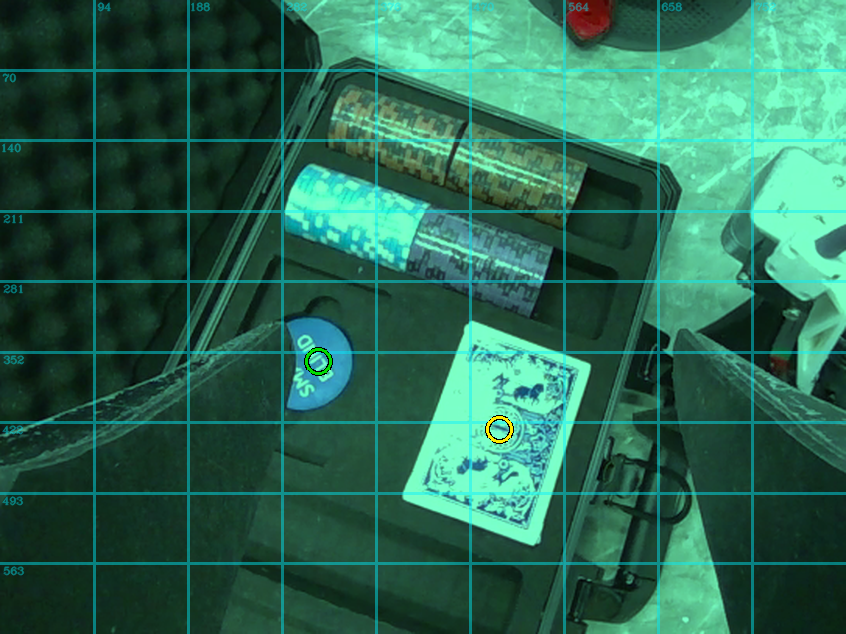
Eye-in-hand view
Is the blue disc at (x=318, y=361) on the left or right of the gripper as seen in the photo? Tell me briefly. Hmm, left.
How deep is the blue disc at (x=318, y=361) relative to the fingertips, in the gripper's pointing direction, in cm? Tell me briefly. It's 9.0 centimetres.
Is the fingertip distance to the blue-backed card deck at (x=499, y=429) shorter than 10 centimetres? no
